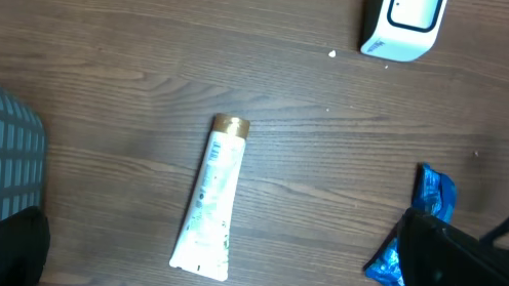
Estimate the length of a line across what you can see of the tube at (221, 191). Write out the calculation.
Actual size ≈ 21.0 cm
Opposite edges: (197, 273), (243, 119)
Apparent size = √((243 − 197)² + (273 − 119)²) = 161 px
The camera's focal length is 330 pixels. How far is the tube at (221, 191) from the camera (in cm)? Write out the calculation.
Depth = focal length × actual size / apparent size = 330 × 21.0 / 161 = 43.0 cm
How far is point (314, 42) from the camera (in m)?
0.518
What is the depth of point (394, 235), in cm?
8.8
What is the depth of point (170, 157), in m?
0.471
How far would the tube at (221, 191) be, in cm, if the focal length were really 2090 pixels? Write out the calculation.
Depth = focal length × actual size / apparent size = 2090 × 21.0 / 161 = 272.6 cm
